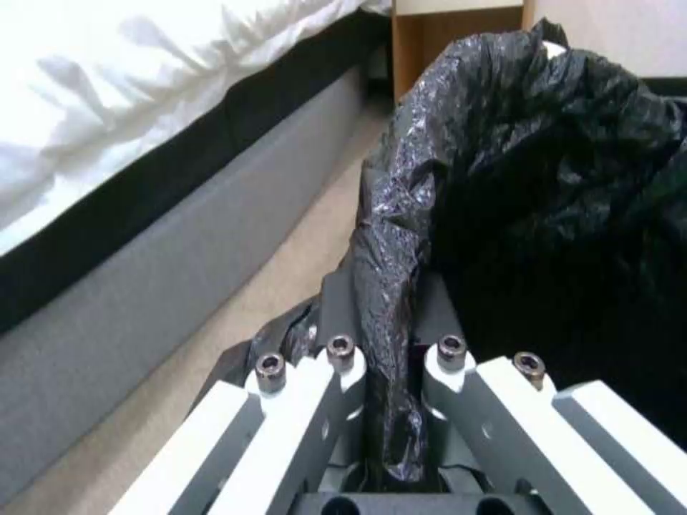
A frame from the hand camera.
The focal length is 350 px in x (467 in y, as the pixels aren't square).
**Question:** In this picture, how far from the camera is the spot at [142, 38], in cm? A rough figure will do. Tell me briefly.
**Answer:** The spot at [142, 38] is at a depth of 46 cm.

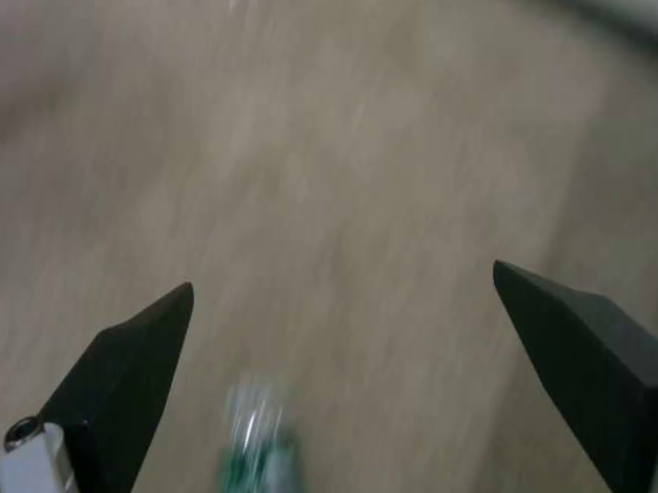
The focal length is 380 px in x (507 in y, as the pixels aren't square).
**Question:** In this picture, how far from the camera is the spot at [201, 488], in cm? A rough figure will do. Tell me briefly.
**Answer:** The spot at [201, 488] is at a depth of 29 cm.

